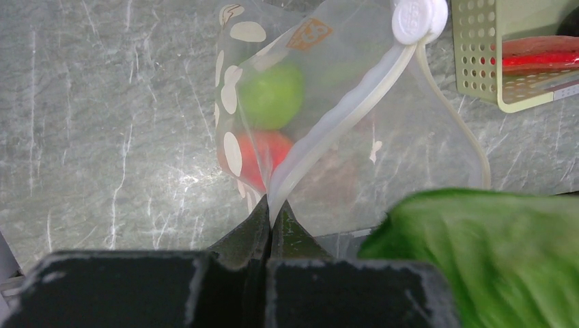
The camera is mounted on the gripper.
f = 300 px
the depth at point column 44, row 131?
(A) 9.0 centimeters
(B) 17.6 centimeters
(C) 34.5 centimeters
C
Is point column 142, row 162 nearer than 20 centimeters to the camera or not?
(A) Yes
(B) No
B
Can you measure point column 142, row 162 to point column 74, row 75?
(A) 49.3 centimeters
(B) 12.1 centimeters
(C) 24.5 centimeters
B
